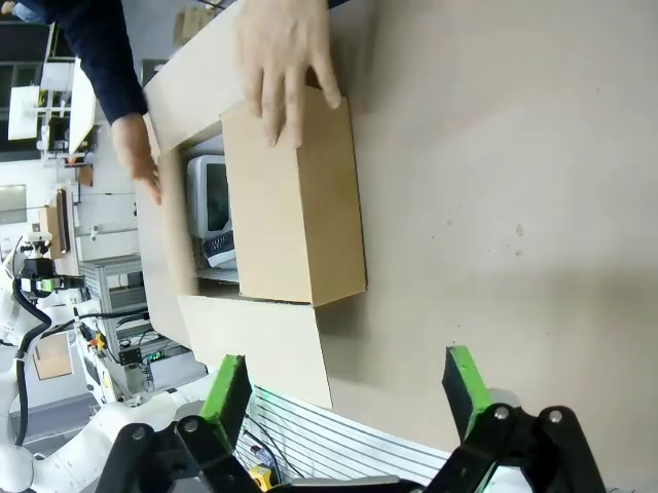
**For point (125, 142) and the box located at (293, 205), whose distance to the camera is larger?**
Point (125, 142)

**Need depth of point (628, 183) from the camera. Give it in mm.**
258 millimetres

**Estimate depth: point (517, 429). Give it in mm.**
90 millimetres

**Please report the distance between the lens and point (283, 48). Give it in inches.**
12.5 inches

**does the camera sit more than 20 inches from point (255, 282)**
No

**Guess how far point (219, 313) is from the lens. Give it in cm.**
52.9 centimetres

